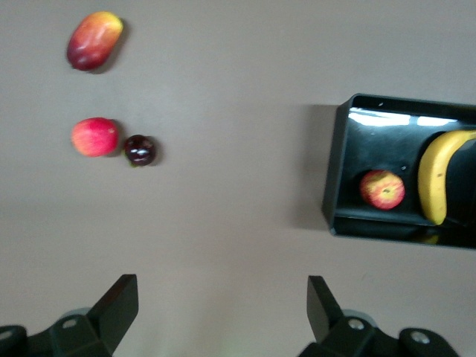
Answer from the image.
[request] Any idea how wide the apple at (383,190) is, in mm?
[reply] 79 mm
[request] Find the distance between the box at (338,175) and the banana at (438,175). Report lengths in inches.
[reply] 8.4 in
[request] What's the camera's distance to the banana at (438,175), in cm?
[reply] 53.6 cm
